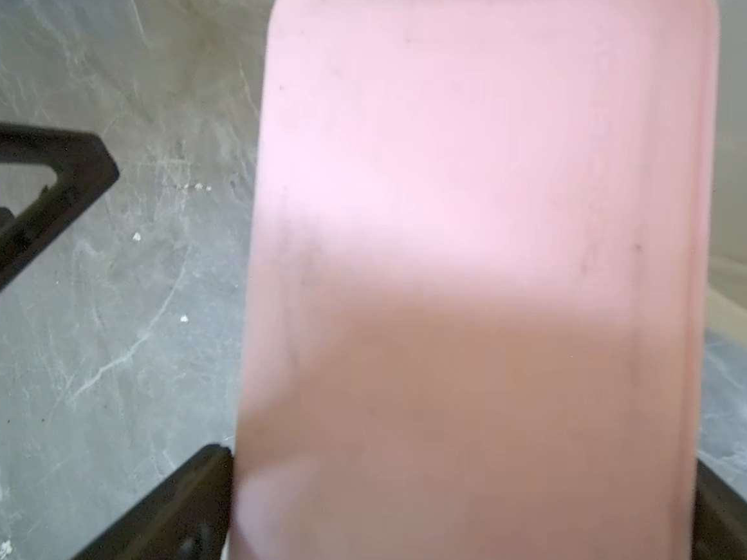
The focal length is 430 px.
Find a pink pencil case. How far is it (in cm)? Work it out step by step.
Location: (475, 200)
Endpoints: (250, 256), (706, 282)
Size in the image = √((706 - 250)² + (282 - 256)²) = 457 px
Physical size ≈ 8.7 cm
Distance = focal length · physical size / size in the image = 430 · 8.7 / 457 = 8.2 cm
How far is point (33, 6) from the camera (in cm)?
26.2
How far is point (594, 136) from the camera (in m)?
0.079
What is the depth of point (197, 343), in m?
0.230
